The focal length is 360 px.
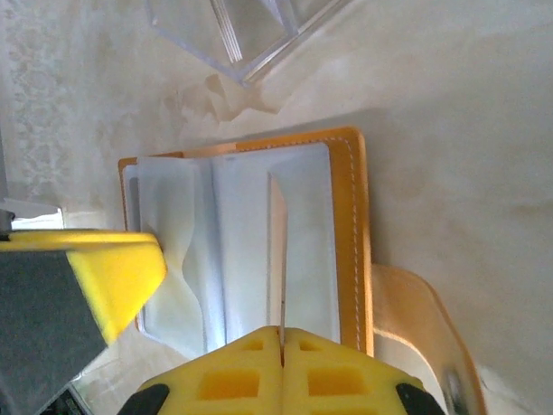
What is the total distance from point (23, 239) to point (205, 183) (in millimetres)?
82

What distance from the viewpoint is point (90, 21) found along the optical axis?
0.769ft

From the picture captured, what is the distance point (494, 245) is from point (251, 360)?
0.062m

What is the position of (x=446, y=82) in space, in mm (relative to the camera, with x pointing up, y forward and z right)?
(31, 87, 42)

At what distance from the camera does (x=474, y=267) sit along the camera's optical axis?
0.087m

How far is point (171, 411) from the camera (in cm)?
5.5

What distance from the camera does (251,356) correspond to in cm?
7.4

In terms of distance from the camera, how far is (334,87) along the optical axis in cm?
11.0

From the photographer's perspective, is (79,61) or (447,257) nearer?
(447,257)

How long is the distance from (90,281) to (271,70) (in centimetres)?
9.7

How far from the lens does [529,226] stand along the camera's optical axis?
79mm

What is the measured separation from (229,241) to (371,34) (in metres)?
0.088

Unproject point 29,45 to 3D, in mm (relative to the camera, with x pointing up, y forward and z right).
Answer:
(157, 344, -239)

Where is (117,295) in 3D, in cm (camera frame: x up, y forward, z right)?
(-3.2, 12.7, -5.7)

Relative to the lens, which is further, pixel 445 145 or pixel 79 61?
pixel 79 61

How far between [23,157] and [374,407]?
487 mm

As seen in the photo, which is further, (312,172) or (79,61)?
(79,61)

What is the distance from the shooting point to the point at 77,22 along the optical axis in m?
0.252

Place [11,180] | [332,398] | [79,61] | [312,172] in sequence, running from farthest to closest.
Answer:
[11,180] → [79,61] → [312,172] → [332,398]

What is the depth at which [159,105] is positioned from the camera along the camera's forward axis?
185 mm

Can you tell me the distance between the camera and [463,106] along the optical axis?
8.5cm

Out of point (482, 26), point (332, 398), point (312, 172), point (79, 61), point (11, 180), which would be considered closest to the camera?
point (332, 398)
